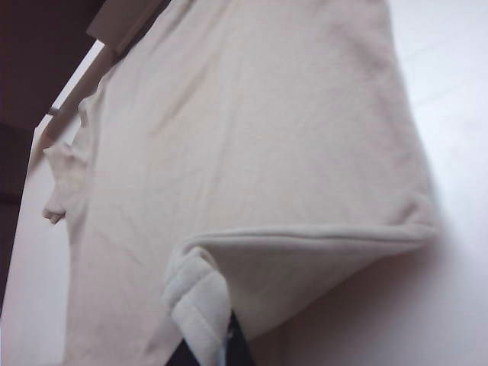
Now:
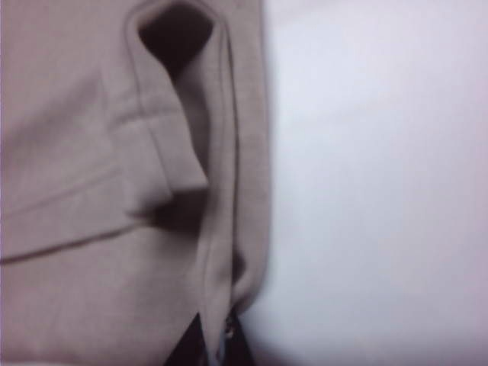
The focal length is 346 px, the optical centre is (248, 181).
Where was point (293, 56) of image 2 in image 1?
[418, 78]
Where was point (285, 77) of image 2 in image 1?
[415, 87]
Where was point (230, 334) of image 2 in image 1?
on the gripper
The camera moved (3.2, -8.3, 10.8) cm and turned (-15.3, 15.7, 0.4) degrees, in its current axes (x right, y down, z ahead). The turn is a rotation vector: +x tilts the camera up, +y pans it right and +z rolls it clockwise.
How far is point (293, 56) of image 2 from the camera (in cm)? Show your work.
In image 1: (418, 78)
Lens distortion: small
With the camera's turn undone = (418, 78) rotated by (15.3, -15.7, -0.4) degrees = (323, -19)
Shift in y = -19 - 56 = -75 px
Pixels from centre = -19 - 181 = -200 px
Depth = (focal length * move down - pixels from centre * move ahead) / shift = (346 * (-8.3) - (-200) * 10.8) / (-75) = (-2871.8 - (-2160)) / (-75) = -711.8 / (-75) = 9.5 cm
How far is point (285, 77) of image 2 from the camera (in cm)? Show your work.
In image 1: (415, 87)
Lens distortion: small
With the camera's turn undone = (415, 87) rotated by (15.3, -15.7, -0.4) degrees = (320, -9)
Shift in y = -9 - 77 = -86 px
Pixels from centre = -9 - 181 = -190 px
Depth = (focal length * move down - pixels from centre * move ahead) / shift = (346 * (-8.3) - (-190) * 10.8) / (-86) = (-2871.8 - (-2052)) / (-86) = -819.8 / (-86) = 9.5 cm
